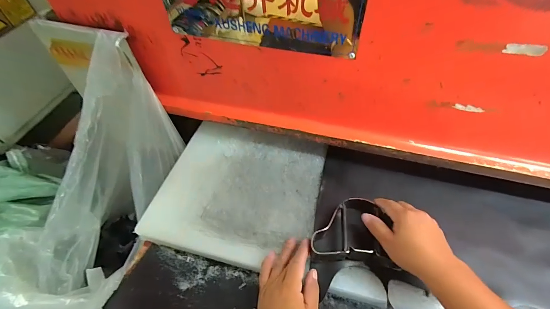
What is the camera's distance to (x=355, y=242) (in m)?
0.431

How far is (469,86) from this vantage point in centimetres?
37.2

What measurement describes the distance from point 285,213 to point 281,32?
28.2 cm

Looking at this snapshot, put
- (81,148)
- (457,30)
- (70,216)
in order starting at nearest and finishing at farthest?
(457,30)
(81,148)
(70,216)

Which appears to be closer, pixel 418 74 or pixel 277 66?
pixel 418 74

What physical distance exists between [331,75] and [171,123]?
32.2cm

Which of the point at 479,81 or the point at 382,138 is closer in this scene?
the point at 479,81

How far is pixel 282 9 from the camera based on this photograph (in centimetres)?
36.1

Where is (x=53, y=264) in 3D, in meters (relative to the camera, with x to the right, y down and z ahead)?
(-0.423, 0.210, 0.573)

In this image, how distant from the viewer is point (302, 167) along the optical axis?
0.531 meters

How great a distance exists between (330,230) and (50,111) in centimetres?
91.7

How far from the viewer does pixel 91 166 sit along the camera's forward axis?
0.541 metres

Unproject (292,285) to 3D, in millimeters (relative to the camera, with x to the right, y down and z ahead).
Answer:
(24, 172, 370)

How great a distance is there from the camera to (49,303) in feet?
1.783

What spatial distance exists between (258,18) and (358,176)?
1.044ft

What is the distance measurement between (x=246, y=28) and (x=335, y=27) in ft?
0.405

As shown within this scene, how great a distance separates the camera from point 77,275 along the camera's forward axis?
0.618 m

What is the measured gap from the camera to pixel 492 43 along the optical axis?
319mm

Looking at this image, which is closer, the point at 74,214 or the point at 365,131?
the point at 365,131

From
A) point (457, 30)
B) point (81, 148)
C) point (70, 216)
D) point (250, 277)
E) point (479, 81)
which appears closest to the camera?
point (457, 30)

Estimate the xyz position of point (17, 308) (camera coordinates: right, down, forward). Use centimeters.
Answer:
(-45.4, 27.4, 53.4)

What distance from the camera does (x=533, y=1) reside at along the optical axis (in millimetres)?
279

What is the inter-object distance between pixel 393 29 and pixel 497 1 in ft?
0.345
